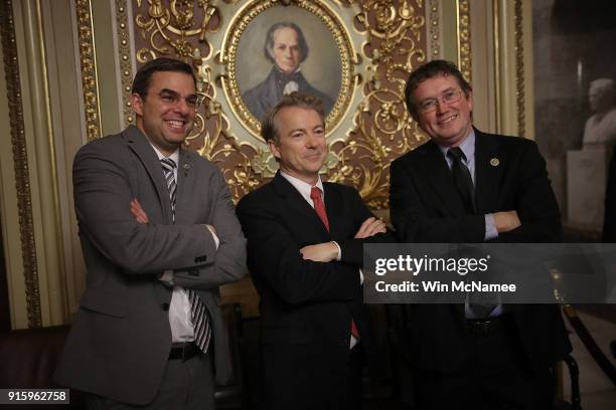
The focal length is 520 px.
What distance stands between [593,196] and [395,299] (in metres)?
2.23

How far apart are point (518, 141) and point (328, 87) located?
4.97 feet

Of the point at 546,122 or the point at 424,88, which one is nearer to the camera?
the point at 424,88

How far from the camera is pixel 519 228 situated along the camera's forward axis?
6.14 ft

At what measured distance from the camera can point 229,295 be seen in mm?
3211

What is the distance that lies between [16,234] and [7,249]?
9cm

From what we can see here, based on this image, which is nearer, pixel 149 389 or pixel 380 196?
pixel 149 389

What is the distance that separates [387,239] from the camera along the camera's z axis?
6.47ft

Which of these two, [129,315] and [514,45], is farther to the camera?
[514,45]

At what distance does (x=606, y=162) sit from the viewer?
3410 mm

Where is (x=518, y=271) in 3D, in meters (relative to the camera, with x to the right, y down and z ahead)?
(0.74, 0.23, 1.83)

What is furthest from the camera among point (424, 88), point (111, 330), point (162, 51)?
point (162, 51)

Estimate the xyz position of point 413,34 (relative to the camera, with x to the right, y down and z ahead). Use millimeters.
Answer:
(685, -1112, 3414)

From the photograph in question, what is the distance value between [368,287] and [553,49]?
2.45m

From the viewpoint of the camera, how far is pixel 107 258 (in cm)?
177

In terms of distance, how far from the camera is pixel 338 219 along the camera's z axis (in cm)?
204

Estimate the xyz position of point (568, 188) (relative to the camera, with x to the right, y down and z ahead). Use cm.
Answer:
(172, -11, 346)

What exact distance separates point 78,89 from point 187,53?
65 cm

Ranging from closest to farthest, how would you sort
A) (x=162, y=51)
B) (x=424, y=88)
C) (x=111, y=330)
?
(x=111, y=330), (x=424, y=88), (x=162, y=51)

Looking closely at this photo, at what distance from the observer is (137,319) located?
174 cm

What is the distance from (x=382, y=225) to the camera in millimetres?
2061

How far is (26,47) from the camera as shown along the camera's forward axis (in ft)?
9.26

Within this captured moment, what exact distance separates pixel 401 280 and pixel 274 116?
2.64 feet
